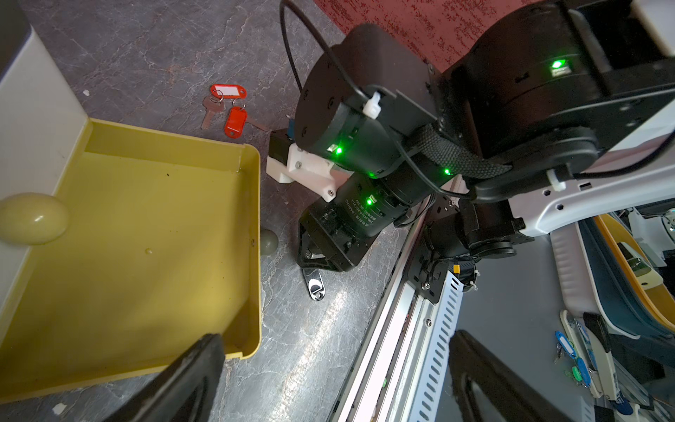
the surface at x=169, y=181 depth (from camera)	0.268 m
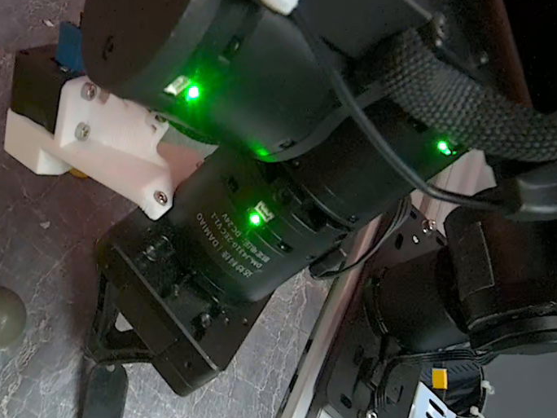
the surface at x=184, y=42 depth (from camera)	0.122 m
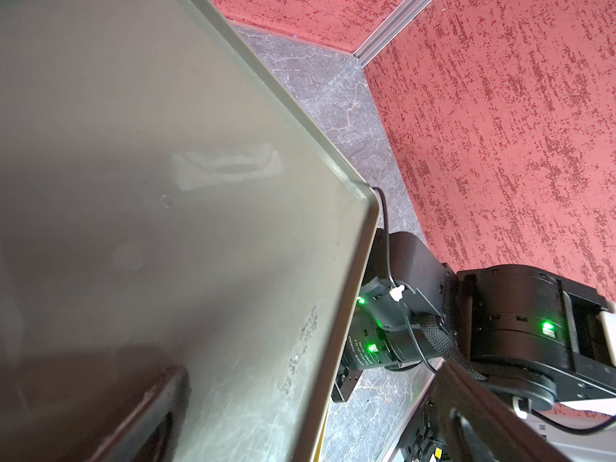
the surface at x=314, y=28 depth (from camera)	0.573 m
